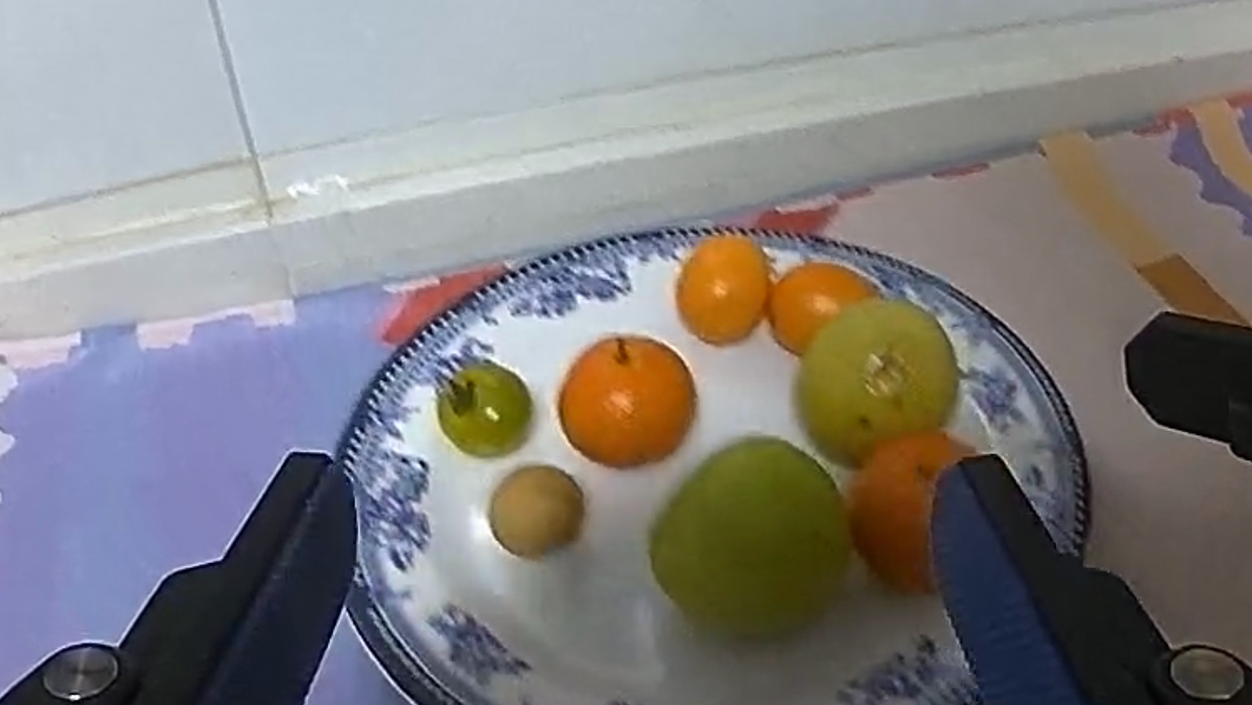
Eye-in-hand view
What distance is the orange located at (631, 385) from the camera at? approx. 29.2 cm
Is the orange located at (631, 385)'s width bigger than 8 cm? no
How far is the blue-patterned plate located at (566, 665) from where the picture was taken? approx. 24.3 cm
Estimate, in the real 3D scene, the distance from the orange located at (631, 385) to the blue-patterned plate located at (566, 665). approx. 8.3 cm
